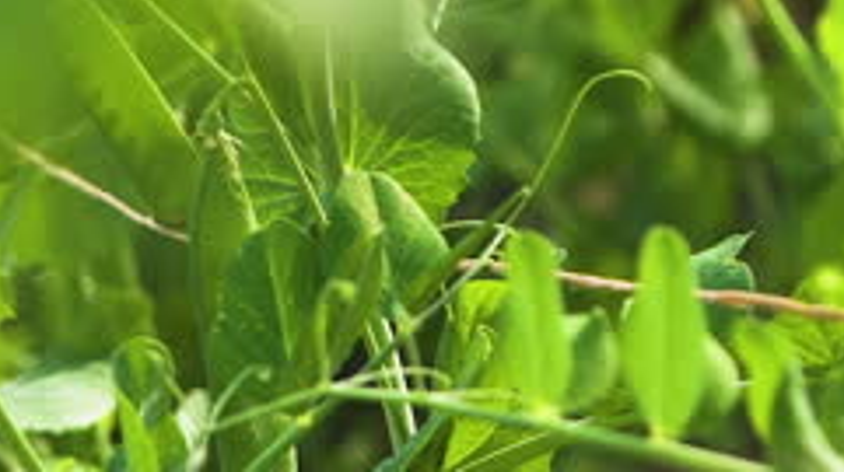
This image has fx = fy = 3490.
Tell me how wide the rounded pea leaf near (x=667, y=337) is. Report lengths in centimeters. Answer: 1.6
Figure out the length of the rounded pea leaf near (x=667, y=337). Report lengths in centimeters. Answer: 4.0
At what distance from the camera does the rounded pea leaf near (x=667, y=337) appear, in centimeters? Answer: 68.2
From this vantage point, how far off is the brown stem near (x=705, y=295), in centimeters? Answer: 74.0
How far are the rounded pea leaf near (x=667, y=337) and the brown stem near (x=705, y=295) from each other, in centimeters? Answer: 6.1
